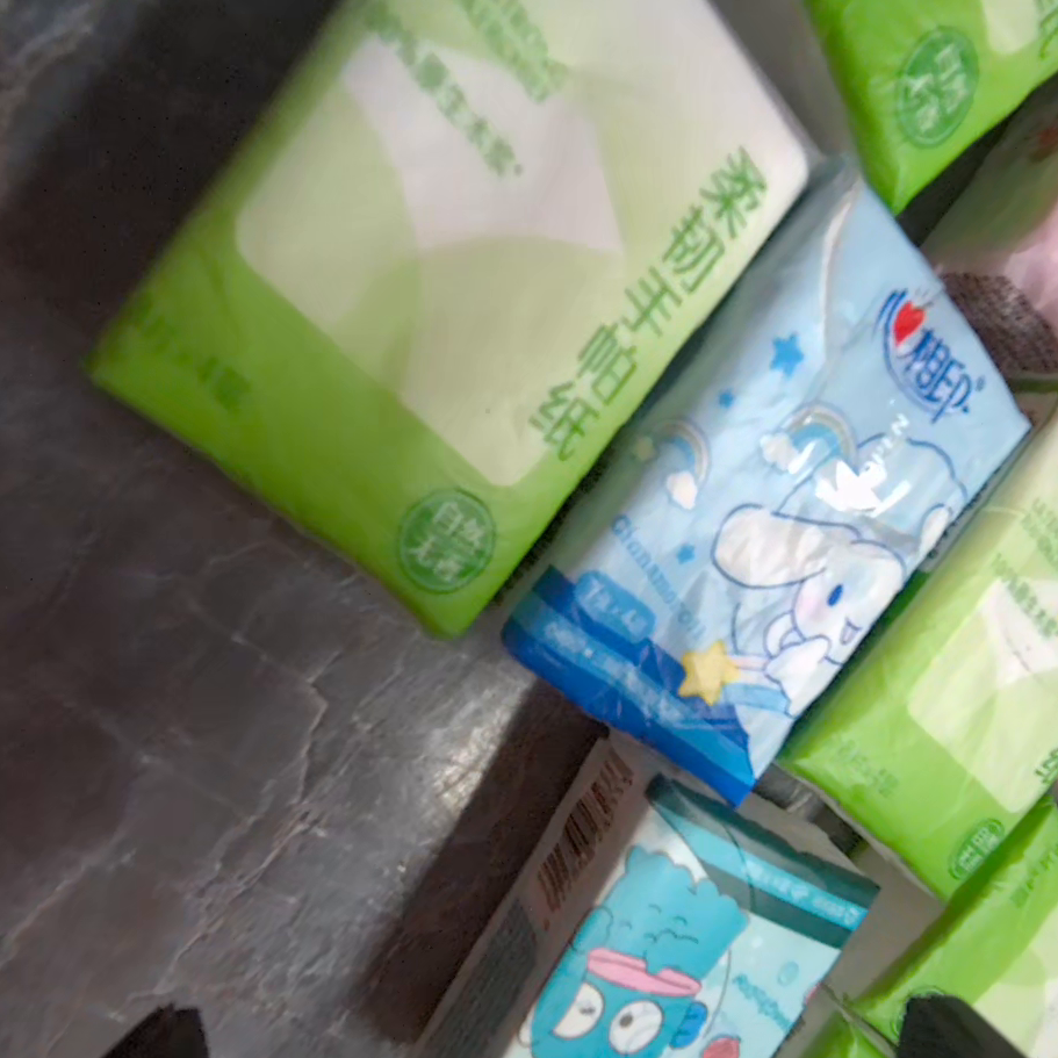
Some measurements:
Suppose the photo is turned upside down. Does the light blue packet at x=832, y=426 end up nearer the bottom than the green packet at x=513, y=175? Answer: No.
Reading this image like a line of Arabic text, which would you reach first, the light blue packet at x=832, y=426 or the green packet at x=513, y=175? Answer: The light blue packet.
